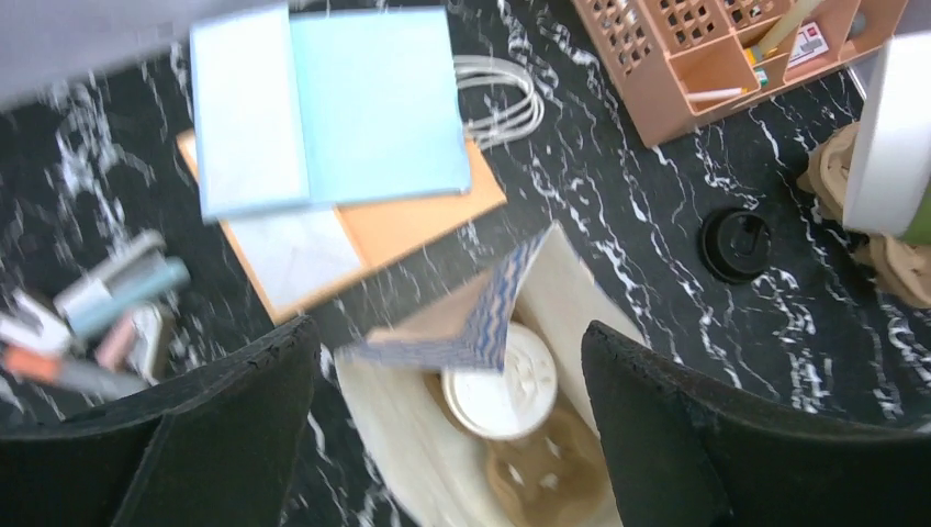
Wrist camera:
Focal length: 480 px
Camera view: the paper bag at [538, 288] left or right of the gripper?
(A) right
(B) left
A
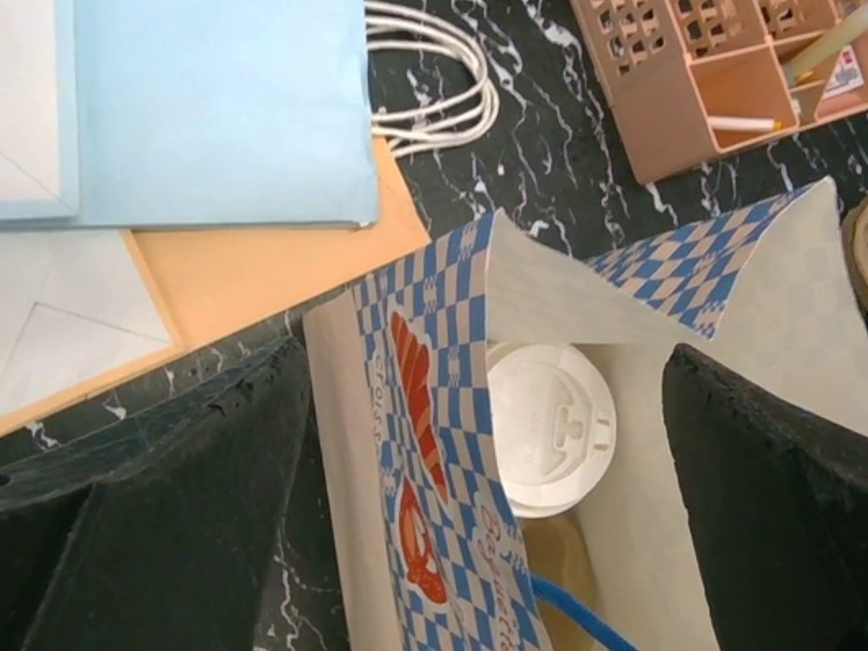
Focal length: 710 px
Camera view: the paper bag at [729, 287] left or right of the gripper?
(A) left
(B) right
B
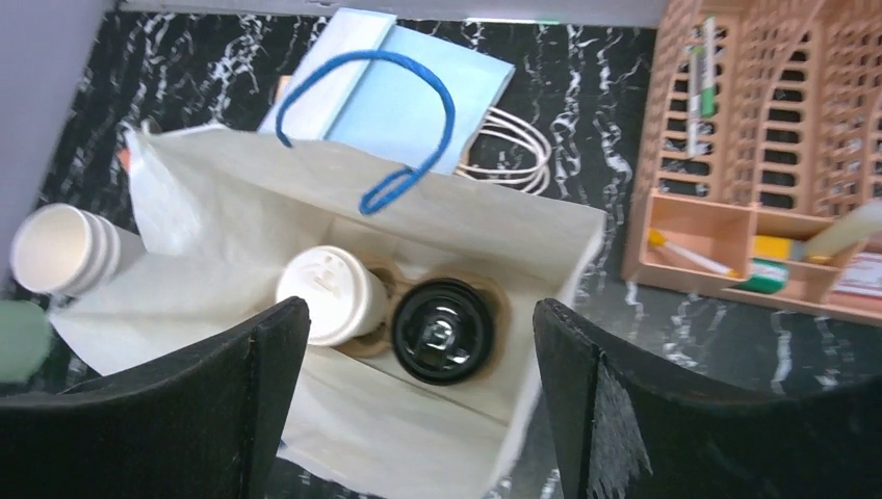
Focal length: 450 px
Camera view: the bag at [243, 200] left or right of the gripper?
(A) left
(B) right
A
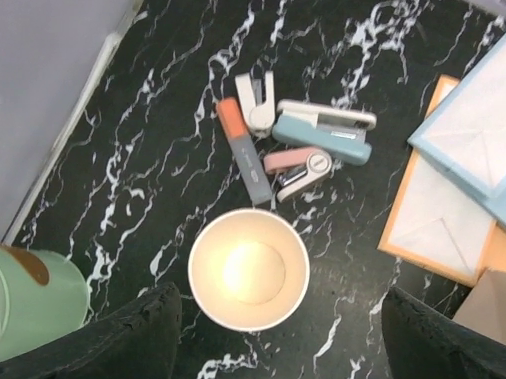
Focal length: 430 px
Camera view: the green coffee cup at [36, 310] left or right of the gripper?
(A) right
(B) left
B
